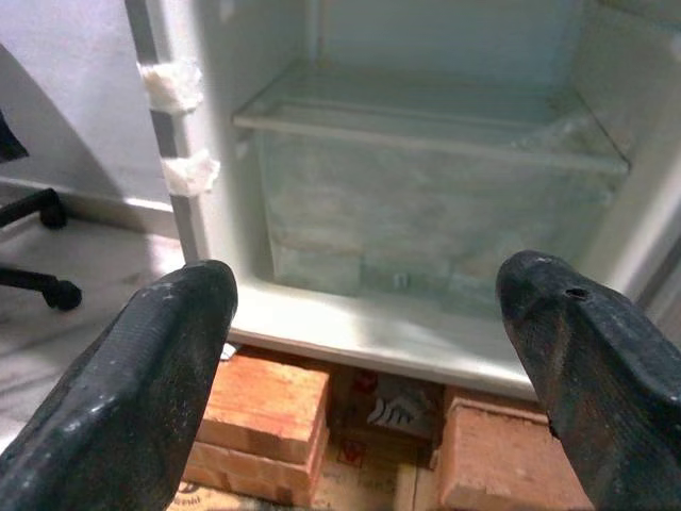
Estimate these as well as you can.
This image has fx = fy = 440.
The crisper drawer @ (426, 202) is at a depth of 46.1cm.
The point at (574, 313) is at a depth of 7.1cm.
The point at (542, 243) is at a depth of 46.1cm.
